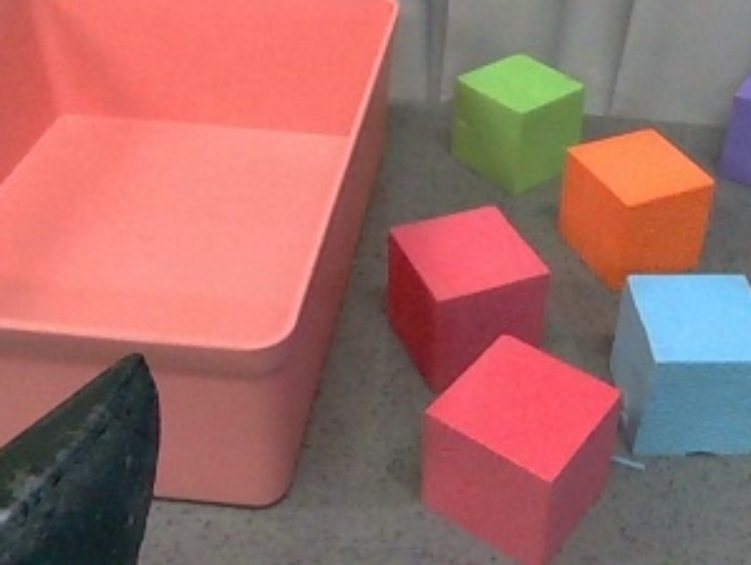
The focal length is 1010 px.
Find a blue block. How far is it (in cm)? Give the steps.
Position in the image: (694, 349)
Opposite edges: (695, 276), (695, 452)
Size in the image = 452 − 276 = 176 px
Real size ≈ 8.1 cm
Depth = focal length × real size ÷ size in the image = 1010 × 8.1 ÷ 176 = 46.5 cm
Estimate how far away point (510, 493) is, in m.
0.389
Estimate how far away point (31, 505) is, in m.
0.076
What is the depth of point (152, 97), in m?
0.677
